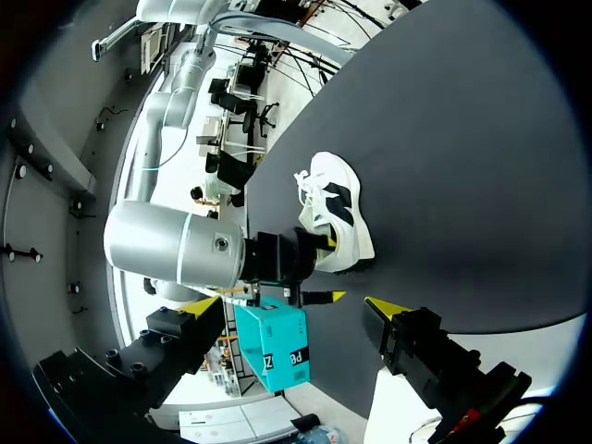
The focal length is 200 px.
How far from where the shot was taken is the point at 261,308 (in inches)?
25.66

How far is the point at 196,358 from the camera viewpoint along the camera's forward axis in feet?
0.211

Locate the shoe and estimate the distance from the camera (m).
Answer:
(338, 199), 0.383 m

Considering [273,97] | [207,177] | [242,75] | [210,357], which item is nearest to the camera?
[207,177]

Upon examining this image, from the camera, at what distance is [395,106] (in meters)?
0.302

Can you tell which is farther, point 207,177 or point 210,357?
point 210,357

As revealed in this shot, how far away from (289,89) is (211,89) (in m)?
2.269

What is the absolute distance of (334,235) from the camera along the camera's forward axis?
37.4cm

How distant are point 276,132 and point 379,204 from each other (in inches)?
112.83

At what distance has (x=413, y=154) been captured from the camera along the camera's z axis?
0.282m

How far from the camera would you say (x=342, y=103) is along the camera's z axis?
1.436 feet

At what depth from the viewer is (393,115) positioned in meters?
0.309

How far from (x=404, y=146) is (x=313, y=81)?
88.94 inches

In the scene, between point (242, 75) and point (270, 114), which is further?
point (242, 75)

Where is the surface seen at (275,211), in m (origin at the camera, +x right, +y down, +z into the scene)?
(-0.078, -0.065, 0.810)

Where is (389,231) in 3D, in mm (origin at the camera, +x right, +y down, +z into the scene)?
(181, 9, 337)

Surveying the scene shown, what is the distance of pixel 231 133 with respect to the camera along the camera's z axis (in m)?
3.674

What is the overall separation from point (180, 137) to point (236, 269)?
4.109 metres
